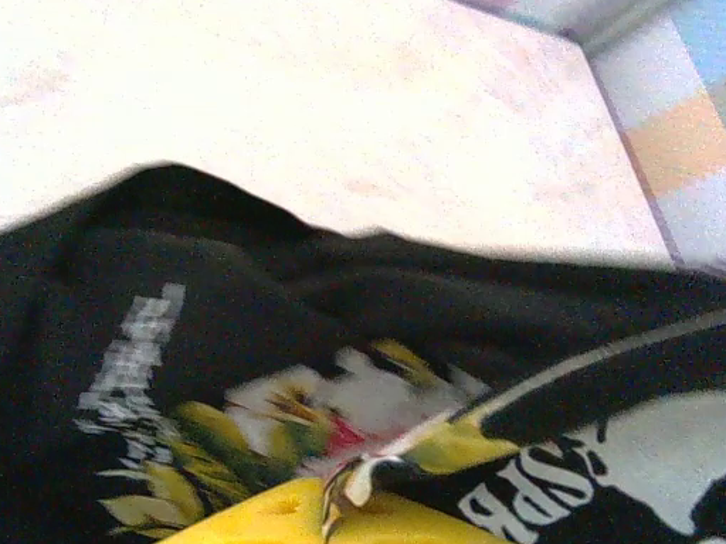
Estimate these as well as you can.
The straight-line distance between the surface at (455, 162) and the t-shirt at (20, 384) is 324 mm.
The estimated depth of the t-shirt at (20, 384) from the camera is 161 mm.
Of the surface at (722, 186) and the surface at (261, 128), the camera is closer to the surface at (261, 128).
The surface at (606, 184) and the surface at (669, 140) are 160 mm apart.
